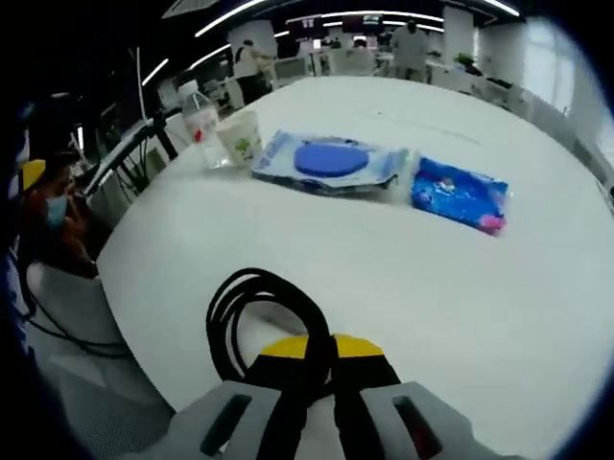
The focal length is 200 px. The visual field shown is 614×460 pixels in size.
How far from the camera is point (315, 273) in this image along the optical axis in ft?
0.605

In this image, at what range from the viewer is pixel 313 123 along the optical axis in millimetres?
390

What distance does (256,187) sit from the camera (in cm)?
27.8

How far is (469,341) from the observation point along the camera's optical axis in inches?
4.69

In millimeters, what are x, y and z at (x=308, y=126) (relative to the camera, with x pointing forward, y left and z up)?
(385, 16, 242)

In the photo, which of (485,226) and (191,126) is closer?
(485,226)

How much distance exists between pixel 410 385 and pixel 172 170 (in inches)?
23.46

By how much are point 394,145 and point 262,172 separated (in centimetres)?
21.7

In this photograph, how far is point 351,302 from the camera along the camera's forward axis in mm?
163

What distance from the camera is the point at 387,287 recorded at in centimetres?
16.5

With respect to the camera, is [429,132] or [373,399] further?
[429,132]

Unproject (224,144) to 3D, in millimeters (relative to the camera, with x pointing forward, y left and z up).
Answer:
(273, 145, 152)

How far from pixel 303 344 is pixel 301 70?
2.626 metres

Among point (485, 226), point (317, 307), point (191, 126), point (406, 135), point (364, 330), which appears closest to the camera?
point (317, 307)

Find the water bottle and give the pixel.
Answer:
(201, 123)

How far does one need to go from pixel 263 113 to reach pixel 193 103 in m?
0.317

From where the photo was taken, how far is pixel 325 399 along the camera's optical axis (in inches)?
4.69

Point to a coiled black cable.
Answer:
[260, 316]

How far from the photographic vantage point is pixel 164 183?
37.7cm
